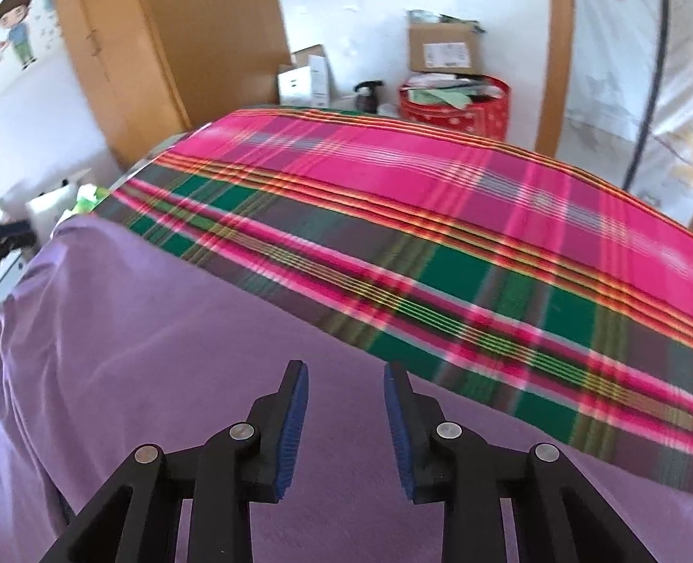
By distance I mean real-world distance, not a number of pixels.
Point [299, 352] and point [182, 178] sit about 28cm from each other.
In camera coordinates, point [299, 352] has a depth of 16cm.
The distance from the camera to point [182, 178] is 33cm.
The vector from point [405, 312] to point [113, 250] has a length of 26cm.
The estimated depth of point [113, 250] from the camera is 24cm.
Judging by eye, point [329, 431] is 13cm from the camera.
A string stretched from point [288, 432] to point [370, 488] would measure 6cm.
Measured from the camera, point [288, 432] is 8cm away.
